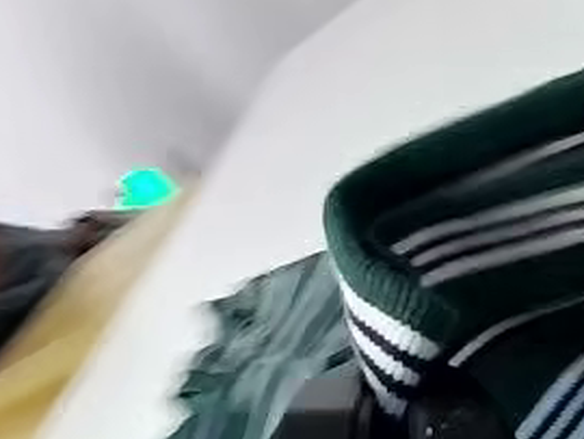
**Question:** How far away does the spot at (x=275, y=375) sit from the point where this was shot? Answer in millimeters.
**Answer:** About 311 mm

**Question:** In this picture, how far from the camera is the spot at (x=373, y=368)? Answer in millimeters.
**Answer:** About 79 mm

**Question:** Can you tell me which is farther away, the spot at (x=264, y=373) or the spot at (x=208, y=340)?
**Answer:** The spot at (x=208, y=340)

**Question:** In the actual world, the spot at (x=208, y=340) is how far from the spot at (x=399, y=295)? Answer in millimeters.
**Answer:** About 376 mm

**Question:** Could you check which is nearer to the camera, the spot at (x=271, y=403) or the spot at (x=399, y=295)?
**Answer:** The spot at (x=399, y=295)

**Question:** From the spot at (x=407, y=349), how far is the spot at (x=275, y=375)? Answer in millimeters.
**Answer:** About 242 mm

**Question:** Roughly how far is the spot at (x=373, y=368) from the spot at (x=264, y=373) in the actual scene? Answer in millimeters.
**Answer:** About 254 mm

**Question:** Tell me the distance from the viewpoint to the spot at (x=407, y=349). Answer in millimeters.
**Answer:** About 78 mm

